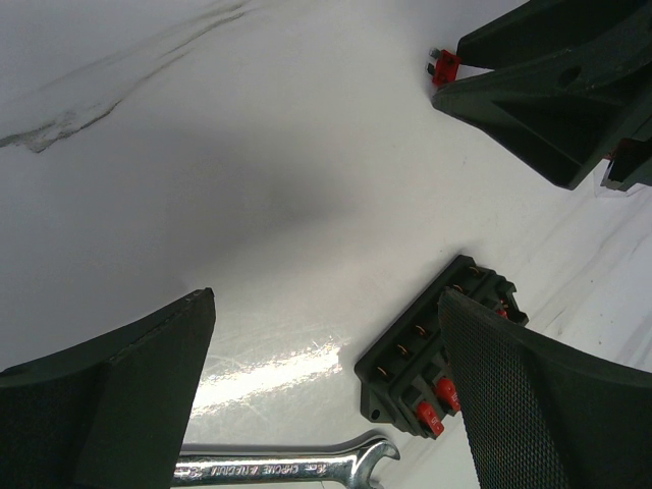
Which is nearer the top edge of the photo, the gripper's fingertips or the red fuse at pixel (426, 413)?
the gripper's fingertips
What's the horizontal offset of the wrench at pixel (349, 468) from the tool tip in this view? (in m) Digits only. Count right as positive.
0.02
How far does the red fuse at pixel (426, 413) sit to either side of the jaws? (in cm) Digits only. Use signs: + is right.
5
